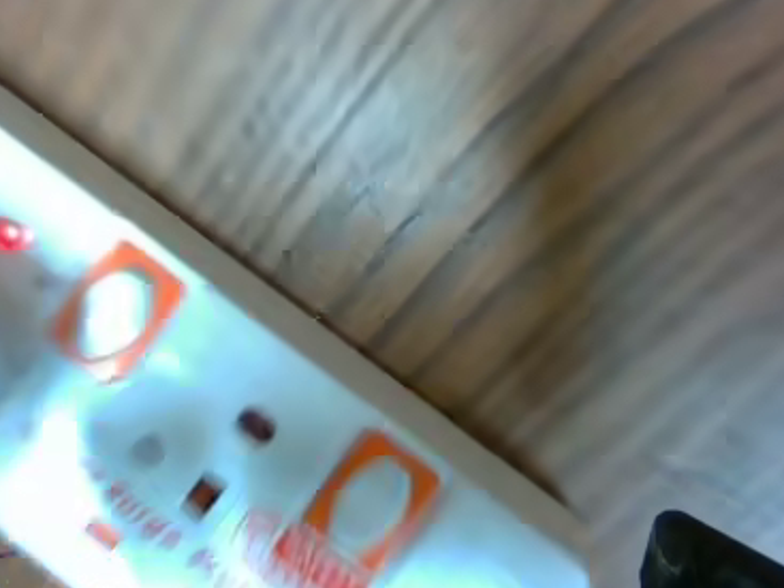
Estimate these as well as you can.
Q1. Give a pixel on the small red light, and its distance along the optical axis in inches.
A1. column 9, row 236, 4.7 in

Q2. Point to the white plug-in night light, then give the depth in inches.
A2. not in view

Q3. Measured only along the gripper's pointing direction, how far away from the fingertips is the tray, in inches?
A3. not in the image

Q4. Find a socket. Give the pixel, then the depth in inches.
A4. column 167, row 422, 4.8 in

